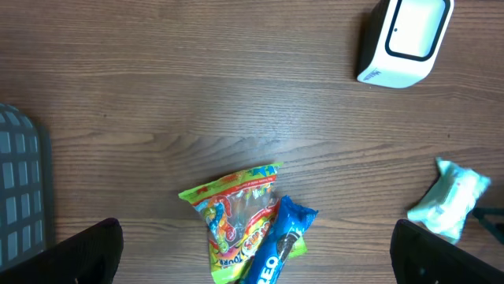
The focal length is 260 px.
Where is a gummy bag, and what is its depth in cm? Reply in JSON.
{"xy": [235, 202], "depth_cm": 32.9}
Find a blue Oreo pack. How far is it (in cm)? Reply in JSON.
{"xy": [296, 216], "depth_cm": 34.2}
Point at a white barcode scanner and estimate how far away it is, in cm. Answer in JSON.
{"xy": [408, 22], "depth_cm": 33.9}
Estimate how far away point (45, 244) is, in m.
0.321
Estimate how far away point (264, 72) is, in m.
0.395
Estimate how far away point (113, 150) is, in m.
0.368
